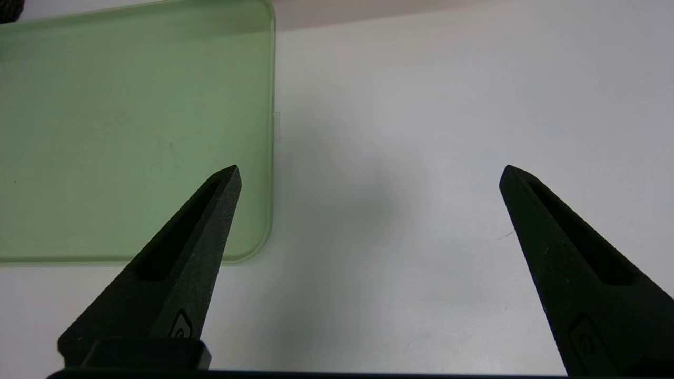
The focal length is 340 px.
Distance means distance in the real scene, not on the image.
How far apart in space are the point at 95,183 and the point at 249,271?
19.1 cm

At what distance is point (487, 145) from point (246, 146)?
21.6 centimetres

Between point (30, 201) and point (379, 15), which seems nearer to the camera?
point (379, 15)

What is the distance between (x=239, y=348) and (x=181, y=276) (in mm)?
252

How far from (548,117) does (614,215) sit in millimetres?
91

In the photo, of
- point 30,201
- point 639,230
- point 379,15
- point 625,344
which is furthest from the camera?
point 30,201

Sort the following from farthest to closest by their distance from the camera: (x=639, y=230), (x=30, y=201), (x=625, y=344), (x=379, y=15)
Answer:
(x=30, y=201) > (x=379, y=15) > (x=639, y=230) > (x=625, y=344)

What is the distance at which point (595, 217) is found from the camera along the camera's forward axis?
0.869 feet

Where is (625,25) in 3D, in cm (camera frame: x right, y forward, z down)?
(24.2, 28.8, -14.2)

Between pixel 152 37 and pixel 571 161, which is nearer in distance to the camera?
pixel 571 161

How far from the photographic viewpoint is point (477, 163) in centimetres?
28.7

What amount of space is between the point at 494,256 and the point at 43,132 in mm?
468

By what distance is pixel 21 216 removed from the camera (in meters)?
0.351

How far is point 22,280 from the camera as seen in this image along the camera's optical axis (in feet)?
1.113

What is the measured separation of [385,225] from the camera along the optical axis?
0.290 m

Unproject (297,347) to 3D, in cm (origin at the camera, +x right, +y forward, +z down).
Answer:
(-3.6, 28.5, 13.0)

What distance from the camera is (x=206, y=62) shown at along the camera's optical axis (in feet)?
1.141

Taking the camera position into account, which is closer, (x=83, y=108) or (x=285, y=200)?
(x=285, y=200)

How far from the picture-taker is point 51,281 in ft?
1.095

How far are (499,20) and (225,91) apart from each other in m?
0.265

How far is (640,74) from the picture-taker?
27.8 cm

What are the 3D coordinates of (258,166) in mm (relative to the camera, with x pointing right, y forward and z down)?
(-76, 318, -23)

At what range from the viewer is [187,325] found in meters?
0.079
